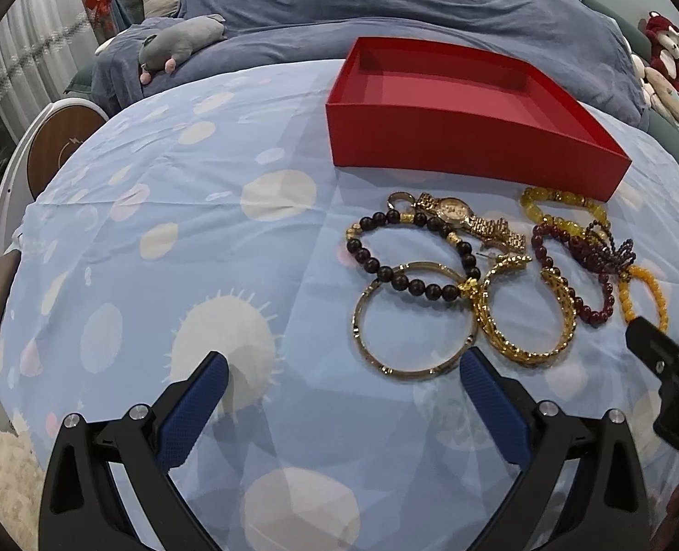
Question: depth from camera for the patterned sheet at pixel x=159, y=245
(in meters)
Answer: 0.166 meters

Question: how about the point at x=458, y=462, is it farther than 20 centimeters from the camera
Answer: No

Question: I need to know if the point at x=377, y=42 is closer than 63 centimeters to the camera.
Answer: Yes

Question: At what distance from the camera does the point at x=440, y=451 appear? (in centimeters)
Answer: 9.4 centimeters

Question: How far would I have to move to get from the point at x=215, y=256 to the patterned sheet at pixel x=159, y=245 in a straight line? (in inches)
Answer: 2.1 inches

